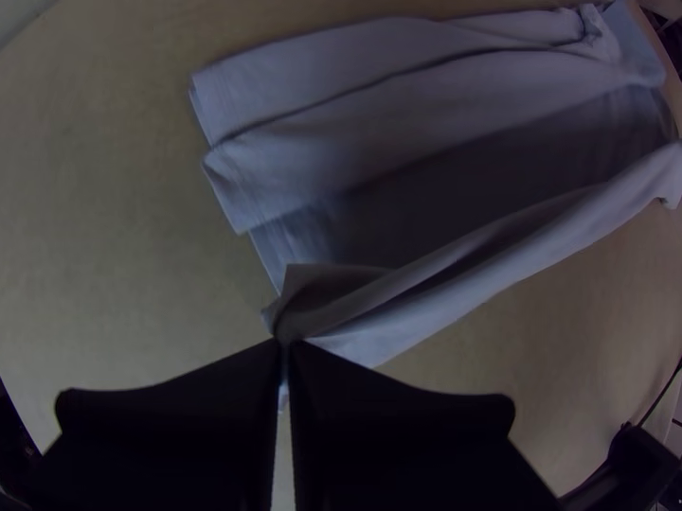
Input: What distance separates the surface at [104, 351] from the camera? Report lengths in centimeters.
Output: Maybe 18.6 cm.
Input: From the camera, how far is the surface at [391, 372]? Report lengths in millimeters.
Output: About 212 mm from the camera.
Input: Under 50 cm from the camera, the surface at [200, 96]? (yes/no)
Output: yes
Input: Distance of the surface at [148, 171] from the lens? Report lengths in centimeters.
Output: 18.8 cm, roughly.
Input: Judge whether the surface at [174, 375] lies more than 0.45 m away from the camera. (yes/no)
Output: no
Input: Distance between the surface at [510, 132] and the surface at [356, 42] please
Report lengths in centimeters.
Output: Estimated: 13.2 cm.
